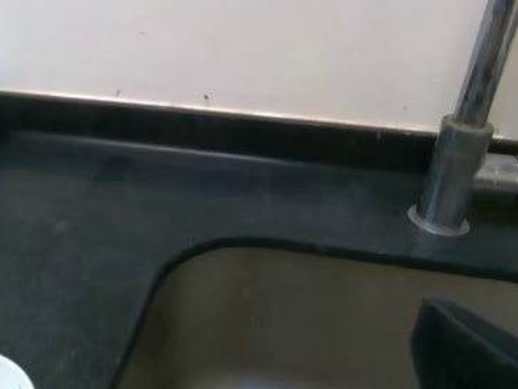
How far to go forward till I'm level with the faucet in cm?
23.8 cm more.
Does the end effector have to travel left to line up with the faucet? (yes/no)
no
